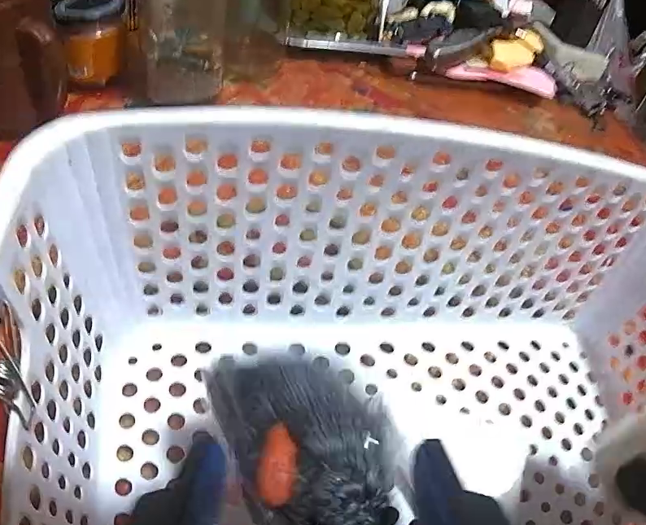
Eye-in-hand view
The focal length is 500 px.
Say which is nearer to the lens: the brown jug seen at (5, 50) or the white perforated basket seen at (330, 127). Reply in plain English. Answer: For the brown jug seen at (5, 50) versus the white perforated basket seen at (330, 127), closer to the camera is the white perforated basket.
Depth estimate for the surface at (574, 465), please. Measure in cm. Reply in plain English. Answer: The estimated depth of the surface at (574, 465) from the camera is 22.2 cm.
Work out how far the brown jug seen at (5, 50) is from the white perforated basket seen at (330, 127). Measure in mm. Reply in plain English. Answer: Between the brown jug seen at (5, 50) and the white perforated basket seen at (330, 127), the distance is 263 mm.
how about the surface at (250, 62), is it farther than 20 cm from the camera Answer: yes
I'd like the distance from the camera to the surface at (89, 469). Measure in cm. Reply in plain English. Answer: The z-distance from the camera to the surface at (89, 469) is 18.1 cm.
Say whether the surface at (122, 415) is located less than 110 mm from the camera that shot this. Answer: no
